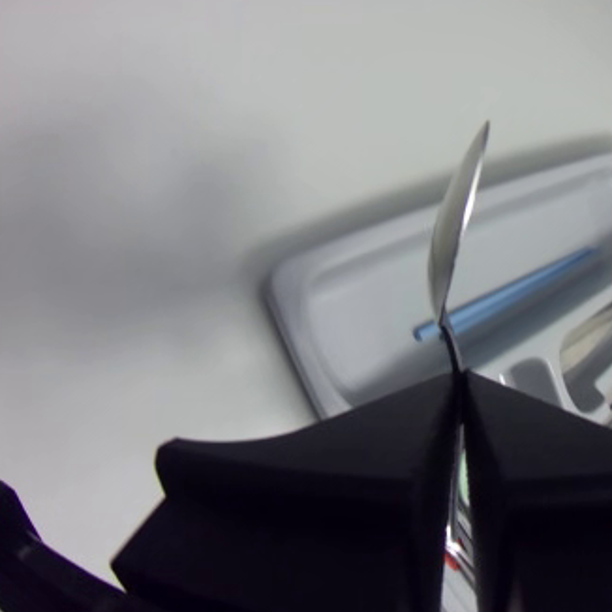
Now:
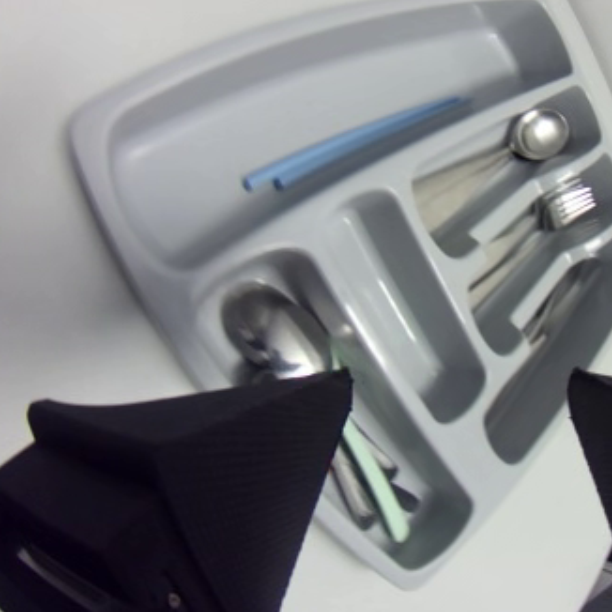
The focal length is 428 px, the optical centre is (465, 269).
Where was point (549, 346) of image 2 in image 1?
out of view
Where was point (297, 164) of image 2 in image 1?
[460, 319]
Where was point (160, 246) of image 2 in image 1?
[339, 384]
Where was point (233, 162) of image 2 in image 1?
[405, 314]
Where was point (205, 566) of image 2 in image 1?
on the gripper
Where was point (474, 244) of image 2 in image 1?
[600, 399]
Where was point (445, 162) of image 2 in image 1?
[578, 314]
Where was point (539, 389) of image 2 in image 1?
out of view
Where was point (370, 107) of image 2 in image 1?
[520, 264]
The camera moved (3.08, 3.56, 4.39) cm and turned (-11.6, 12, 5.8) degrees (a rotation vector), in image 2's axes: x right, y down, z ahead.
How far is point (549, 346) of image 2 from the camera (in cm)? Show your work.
In image 1: out of view, so can't triangulate
Depth: about 33.7 cm
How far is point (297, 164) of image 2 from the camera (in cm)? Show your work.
In image 1: (460, 319)
Lens distortion: too large to triangulate
Depth: about 20.1 cm
